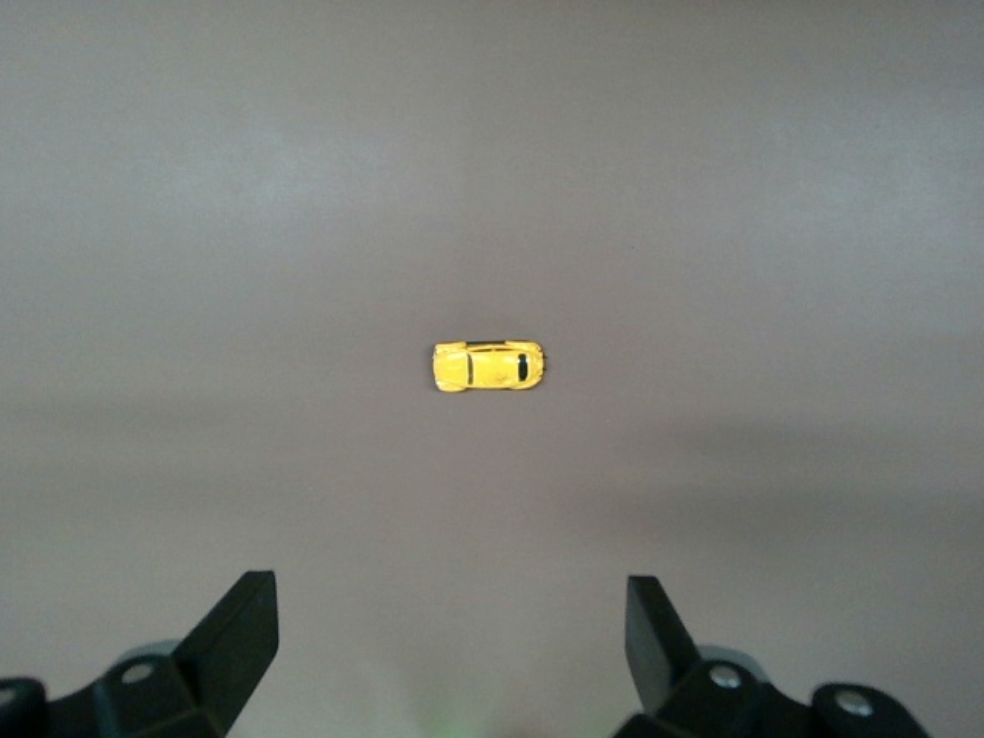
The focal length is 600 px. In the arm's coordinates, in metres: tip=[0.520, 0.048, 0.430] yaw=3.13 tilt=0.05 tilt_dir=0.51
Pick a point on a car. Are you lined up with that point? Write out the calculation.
Car: pixel (486, 366)
Going straight down, the gripper lands at: (500, 374)
Gap right in the image ≈ -0.012 m
Gap up in the image ≈ 0.007 m
Image right, in the arm's axes = (cos(yaw), sin(yaw)) = (cos(3.13), sin(3.13)) = (-1.000, 0.012)
Image up, in the arm's axes = (-sin(yaw), cos(yaw)) = (-0.012, -1.000)
Move = gap right × image right + gap up × image up = -0.012 × (-1.000, 0.012) + 0.007 × (-0.012, -1.000) = (0.012, -0.007) m
New position = tip + move = (0.520, 0.048) + (0.012, -0.007) = (0.532, 0.041) m
Length of the move = √(0.012² + (-0.007)²) = 0.014 m
Lined up (within 0.02 m)? 0.014 < 0.02, so yes
